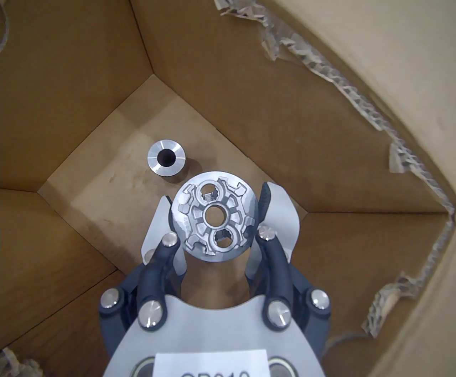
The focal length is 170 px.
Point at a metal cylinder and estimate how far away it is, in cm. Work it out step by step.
Pixel: (166, 159)
Endpoints: (148, 164), (186, 158)
Span in pixels = √((186 − 148)² + (164 − 158)²) = 38 px
True span ≈ 3.7 cm
Depth = focal length × true span / span in pixels = 170 × 3.7 / 38 = 16.6 cm
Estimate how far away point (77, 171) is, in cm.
20.9
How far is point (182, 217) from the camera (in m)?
0.107
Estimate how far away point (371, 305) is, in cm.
9.7
